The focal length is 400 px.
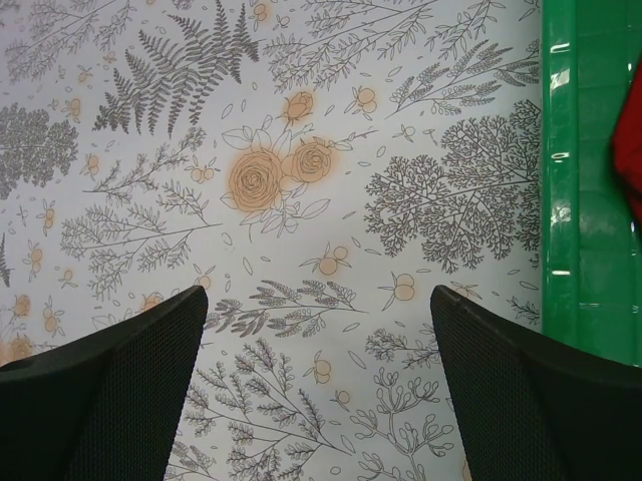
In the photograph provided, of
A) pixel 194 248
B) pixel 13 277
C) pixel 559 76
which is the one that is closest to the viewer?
pixel 559 76

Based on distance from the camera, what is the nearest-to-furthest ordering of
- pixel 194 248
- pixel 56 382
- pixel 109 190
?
pixel 56 382, pixel 194 248, pixel 109 190

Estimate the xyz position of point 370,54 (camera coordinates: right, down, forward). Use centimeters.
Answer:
(3.1, -11.8, 24.3)

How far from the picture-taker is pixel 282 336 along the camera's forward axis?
24.3 cm

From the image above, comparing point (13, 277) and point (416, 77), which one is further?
point (13, 277)

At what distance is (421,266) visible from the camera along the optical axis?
0.717 ft

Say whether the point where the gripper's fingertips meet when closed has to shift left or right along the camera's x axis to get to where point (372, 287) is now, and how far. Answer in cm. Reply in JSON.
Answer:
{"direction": "right", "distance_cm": 3.1}

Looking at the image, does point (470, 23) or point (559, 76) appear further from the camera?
point (470, 23)

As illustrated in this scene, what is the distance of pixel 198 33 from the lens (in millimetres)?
293

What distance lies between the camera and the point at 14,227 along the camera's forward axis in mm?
342

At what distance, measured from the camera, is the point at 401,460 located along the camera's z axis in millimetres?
211

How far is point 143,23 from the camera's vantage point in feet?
1.030

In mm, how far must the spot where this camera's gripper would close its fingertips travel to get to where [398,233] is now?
92

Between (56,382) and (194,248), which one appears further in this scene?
(194,248)

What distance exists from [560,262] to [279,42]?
22.3 cm

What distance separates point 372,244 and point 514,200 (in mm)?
79

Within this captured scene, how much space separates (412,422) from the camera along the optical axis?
211 millimetres

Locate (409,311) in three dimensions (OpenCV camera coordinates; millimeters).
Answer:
(49, 37, 218)

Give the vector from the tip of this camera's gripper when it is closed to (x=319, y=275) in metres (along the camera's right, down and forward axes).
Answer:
(0.000, -0.001, 0.090)

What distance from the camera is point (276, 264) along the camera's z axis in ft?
0.819

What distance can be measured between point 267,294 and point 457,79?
0.170m

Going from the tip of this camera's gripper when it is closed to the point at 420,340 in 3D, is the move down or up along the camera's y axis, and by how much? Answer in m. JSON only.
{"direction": "down", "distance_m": 0.033}

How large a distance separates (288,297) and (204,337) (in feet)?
0.221

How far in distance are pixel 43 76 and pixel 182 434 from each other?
33.2cm

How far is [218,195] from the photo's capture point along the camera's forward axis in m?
0.271

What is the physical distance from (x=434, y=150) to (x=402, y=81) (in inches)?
1.89

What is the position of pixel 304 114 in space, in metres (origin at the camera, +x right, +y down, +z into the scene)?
(-0.011, -0.084, 0.254)
